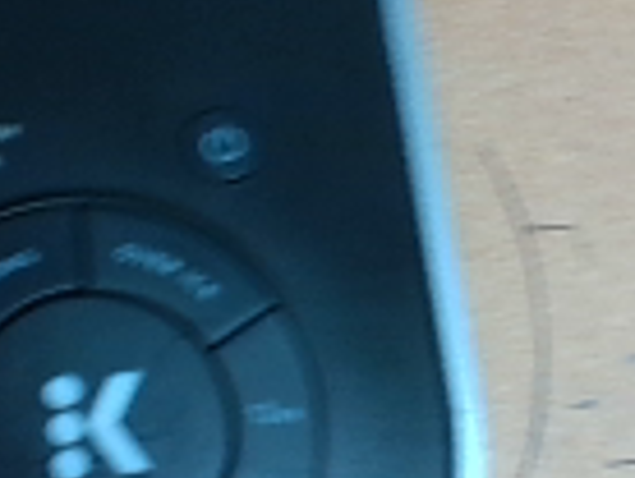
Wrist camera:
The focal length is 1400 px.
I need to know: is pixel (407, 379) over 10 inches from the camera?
No
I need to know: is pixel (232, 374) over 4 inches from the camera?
Yes
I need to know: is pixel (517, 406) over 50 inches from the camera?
No
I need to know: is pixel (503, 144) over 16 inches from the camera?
Yes
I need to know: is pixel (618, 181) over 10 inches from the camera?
Yes
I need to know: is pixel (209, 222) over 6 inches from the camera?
Yes
